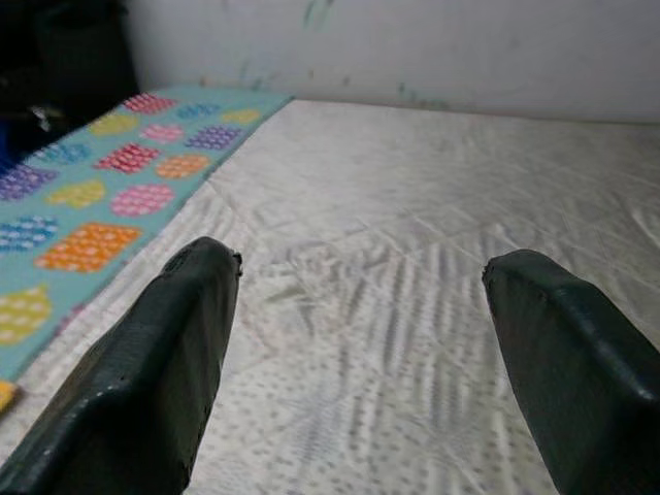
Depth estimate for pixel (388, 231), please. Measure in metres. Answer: About 0.764 m from the camera.
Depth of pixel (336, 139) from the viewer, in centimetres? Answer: It's about 109.9 cm away.
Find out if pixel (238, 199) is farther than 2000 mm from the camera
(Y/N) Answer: N.
